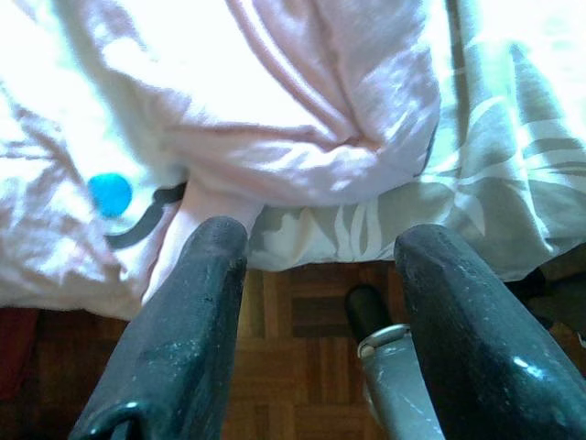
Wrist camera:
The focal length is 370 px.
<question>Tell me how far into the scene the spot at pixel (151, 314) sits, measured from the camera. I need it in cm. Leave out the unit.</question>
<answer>6.2</answer>
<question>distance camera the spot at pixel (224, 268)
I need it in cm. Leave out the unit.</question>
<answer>7.3</answer>
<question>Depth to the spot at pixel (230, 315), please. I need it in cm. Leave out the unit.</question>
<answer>7.0</answer>
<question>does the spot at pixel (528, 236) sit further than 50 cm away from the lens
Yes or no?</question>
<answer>no</answer>
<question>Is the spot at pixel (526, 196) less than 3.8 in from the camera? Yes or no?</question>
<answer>no</answer>
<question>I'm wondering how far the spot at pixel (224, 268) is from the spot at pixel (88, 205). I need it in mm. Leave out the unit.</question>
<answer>189</answer>
